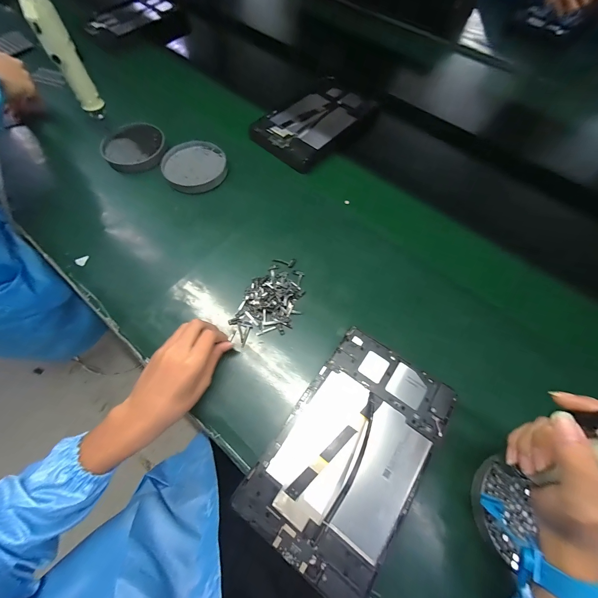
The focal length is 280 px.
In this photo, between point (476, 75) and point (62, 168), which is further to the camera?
point (476, 75)

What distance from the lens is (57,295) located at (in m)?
0.614

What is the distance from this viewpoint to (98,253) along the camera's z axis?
1.477 feet

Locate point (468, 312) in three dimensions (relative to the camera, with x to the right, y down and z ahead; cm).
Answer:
(26.9, 2.1, 44.8)

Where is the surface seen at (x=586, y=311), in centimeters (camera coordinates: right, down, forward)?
(40.6, 1.8, 39.9)

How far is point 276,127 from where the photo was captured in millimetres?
556

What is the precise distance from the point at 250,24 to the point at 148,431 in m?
1.924

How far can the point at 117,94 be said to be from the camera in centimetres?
53.3

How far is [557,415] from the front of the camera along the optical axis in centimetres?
20.3

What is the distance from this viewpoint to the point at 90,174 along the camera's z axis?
1.761 feet

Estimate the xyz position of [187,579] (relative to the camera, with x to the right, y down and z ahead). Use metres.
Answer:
(-0.118, 0.297, 0.298)

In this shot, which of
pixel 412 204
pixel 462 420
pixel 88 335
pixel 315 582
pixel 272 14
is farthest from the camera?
pixel 272 14

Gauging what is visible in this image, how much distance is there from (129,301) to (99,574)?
0.300 m

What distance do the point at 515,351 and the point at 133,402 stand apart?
0.504 meters

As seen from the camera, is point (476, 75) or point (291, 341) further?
point (476, 75)

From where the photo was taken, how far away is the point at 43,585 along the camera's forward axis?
301mm

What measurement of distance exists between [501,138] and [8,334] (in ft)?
5.534

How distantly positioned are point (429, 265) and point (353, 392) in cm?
27.1

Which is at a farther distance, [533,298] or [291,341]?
[533,298]

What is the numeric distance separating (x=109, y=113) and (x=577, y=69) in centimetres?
128.5

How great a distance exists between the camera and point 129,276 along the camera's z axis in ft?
1.379

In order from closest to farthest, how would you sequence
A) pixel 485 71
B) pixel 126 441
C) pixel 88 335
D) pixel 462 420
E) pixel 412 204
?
pixel 126 441 → pixel 462 420 → pixel 412 204 → pixel 88 335 → pixel 485 71

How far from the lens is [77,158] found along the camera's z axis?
0.576m
